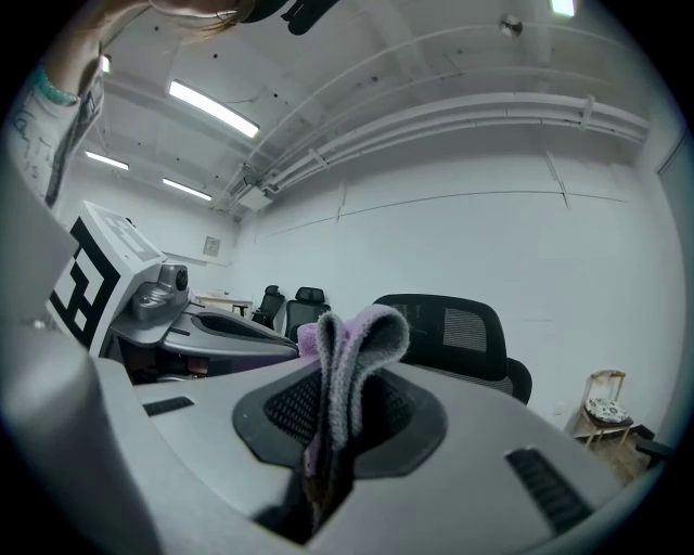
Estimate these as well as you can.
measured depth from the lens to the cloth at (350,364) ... 2.8 in
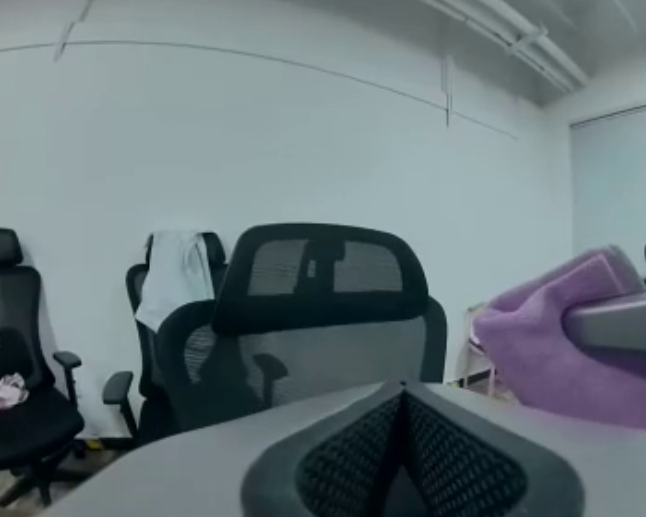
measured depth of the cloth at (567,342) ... 5.1 in
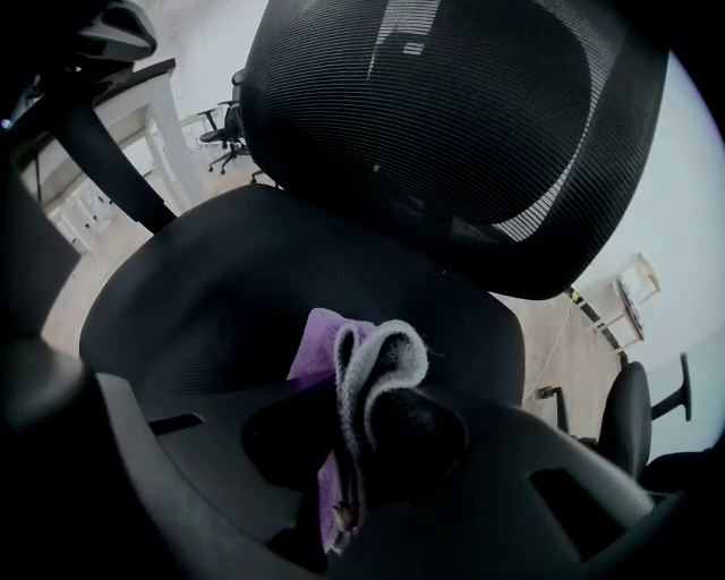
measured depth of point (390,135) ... 4.8 in
